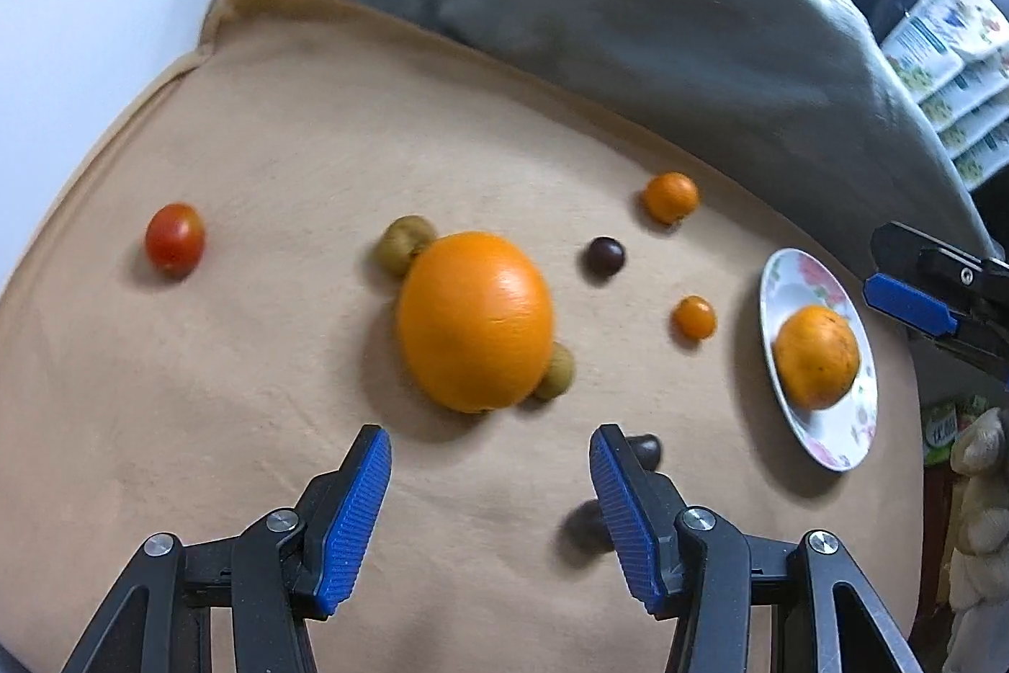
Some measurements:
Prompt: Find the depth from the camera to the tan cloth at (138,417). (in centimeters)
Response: 13.7cm, roughly.

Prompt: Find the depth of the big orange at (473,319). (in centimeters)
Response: 15.3cm, roughly.

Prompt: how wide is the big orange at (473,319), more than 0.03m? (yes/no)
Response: Yes

